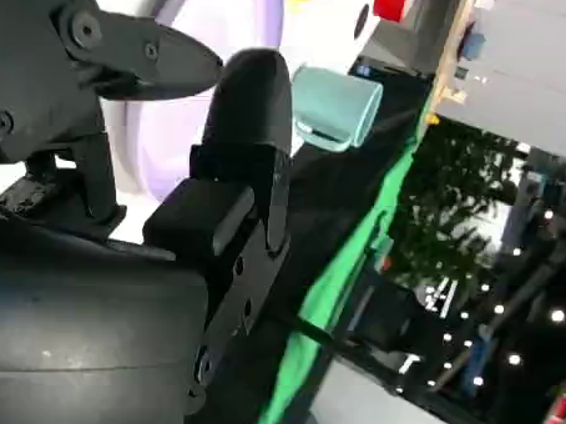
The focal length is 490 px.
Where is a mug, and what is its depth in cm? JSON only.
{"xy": [339, 110], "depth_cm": 55.9}
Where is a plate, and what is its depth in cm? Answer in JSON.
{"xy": [227, 5], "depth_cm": 37.1}
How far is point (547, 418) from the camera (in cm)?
487.5
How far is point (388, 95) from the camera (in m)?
1.18
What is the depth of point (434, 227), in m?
4.41
